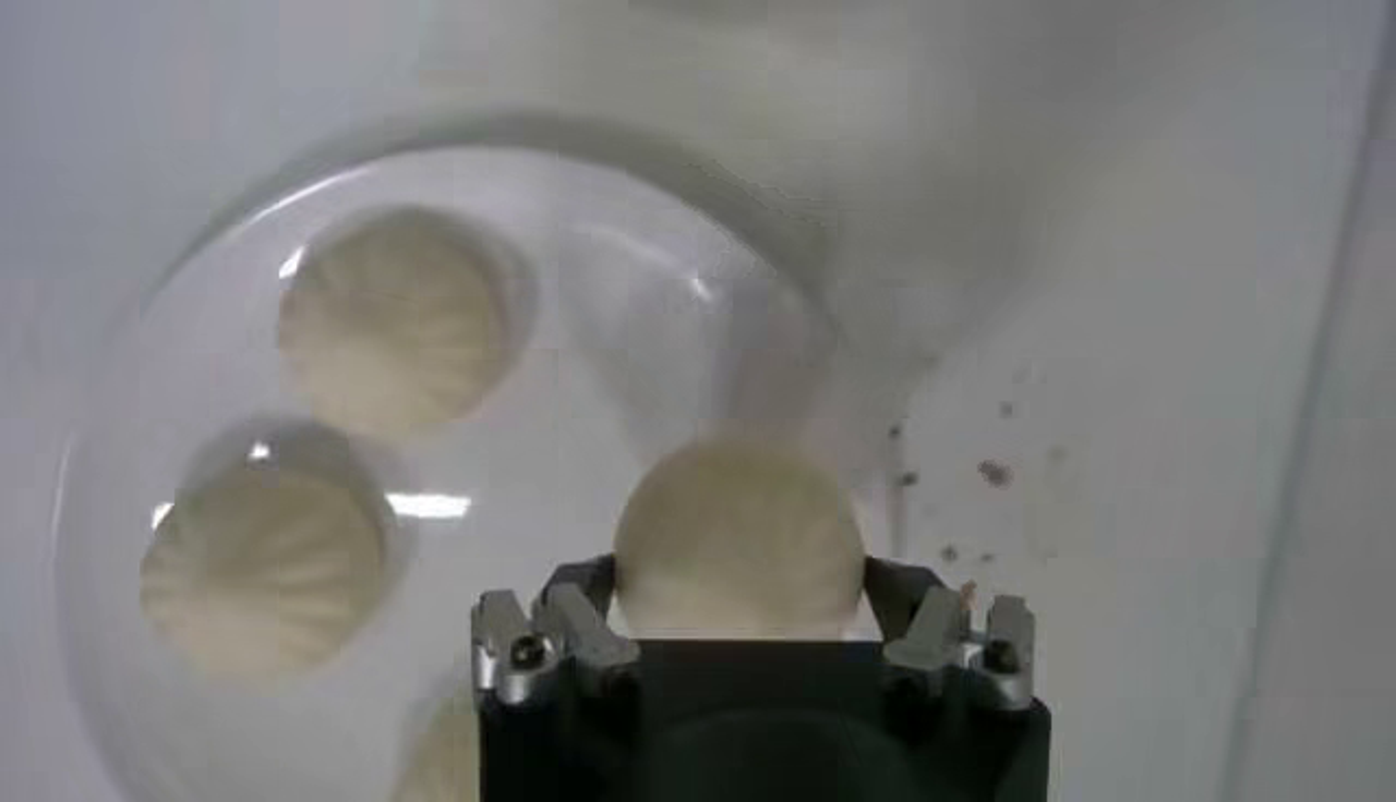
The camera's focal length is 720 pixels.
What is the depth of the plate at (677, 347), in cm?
27.0
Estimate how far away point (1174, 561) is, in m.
0.337
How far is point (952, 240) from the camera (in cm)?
31.8
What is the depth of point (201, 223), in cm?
28.3
